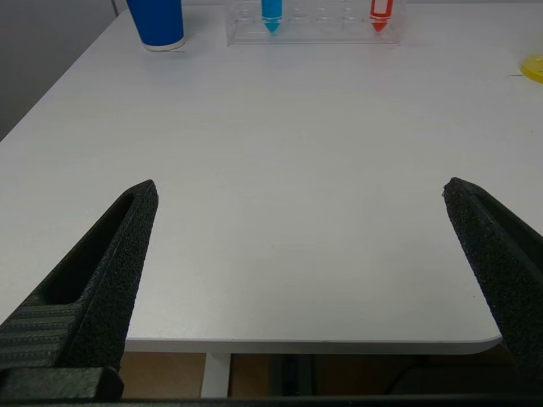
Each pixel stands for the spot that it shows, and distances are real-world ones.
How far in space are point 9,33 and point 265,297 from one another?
80.8 cm

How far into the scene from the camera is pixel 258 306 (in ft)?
0.762

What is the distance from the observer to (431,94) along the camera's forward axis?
0.415 m

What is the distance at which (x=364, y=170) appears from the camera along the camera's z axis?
323 millimetres

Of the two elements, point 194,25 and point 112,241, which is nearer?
point 112,241

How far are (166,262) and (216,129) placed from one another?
0.164 meters

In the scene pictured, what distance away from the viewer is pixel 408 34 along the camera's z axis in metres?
0.542

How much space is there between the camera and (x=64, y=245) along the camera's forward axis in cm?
27.2

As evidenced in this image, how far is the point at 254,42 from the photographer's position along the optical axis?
1.741 feet

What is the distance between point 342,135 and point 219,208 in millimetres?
148

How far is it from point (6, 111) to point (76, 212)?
30.92 inches

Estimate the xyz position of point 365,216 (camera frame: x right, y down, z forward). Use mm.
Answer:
(73, 10, 283)

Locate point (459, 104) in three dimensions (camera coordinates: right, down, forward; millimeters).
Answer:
(208, -110, 398)

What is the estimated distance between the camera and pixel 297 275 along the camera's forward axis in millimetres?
248

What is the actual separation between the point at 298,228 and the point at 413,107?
8.58 inches

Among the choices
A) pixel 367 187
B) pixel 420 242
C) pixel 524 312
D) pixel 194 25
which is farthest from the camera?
pixel 194 25

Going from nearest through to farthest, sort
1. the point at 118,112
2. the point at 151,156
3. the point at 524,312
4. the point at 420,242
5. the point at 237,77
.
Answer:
the point at 524,312, the point at 420,242, the point at 151,156, the point at 118,112, the point at 237,77

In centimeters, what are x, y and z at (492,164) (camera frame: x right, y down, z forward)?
(20.0, -3.5, 32.4)

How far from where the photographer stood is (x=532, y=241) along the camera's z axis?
0.088 meters

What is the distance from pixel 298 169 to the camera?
0.325m

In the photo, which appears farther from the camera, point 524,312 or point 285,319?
point 285,319

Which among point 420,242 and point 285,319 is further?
point 420,242

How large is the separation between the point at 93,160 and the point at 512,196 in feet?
1.213
